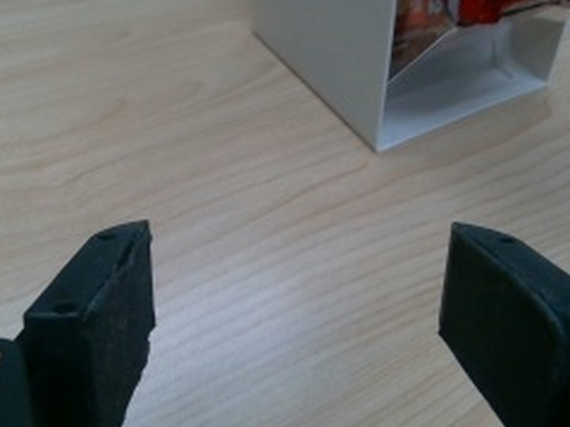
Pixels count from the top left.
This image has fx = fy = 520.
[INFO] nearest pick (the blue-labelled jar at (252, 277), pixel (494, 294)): not in the image
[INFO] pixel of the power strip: not in this picture
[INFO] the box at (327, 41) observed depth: 10.6 in
